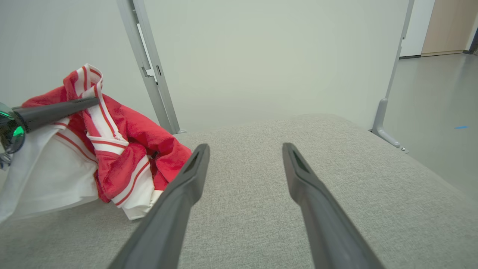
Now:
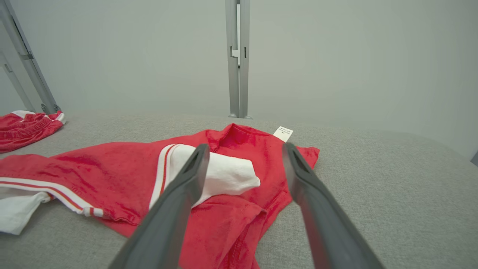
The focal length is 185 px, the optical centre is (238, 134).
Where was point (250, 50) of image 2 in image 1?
[162, 67]
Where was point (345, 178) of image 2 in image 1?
[251, 167]
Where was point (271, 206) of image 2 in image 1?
hidden
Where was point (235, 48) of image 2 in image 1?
[148, 67]
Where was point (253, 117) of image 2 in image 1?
[186, 130]
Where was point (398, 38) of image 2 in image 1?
[288, 35]
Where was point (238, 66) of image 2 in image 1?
[156, 84]
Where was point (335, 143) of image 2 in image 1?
[246, 138]
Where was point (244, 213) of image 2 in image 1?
hidden
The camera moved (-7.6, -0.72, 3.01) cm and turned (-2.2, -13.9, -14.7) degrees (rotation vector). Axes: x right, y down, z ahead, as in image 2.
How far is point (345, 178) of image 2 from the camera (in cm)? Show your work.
Same point in image 1: (251, 167)
Lens distortion: small
Without the rotation = (251, 167) rotated by (2.2, 13.9, 14.7) degrees = (289, 169)
Disparity in x = 289 - 345 = -56 px
Pixels from centre = 289 - 238 = 51 px
Depth = (focal length * move right - pixels from centre * move ahead) / disparity = (185 * (-7.6) - 51 * 3.01) / (-56) = (-1406 - 153.51) / (-56) = -1559.51 / (-56) = 27.8 cm
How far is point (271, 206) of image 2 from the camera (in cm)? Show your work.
Same point in image 1: hidden, so can't triangulate
Depth by eye: about 22.5 cm
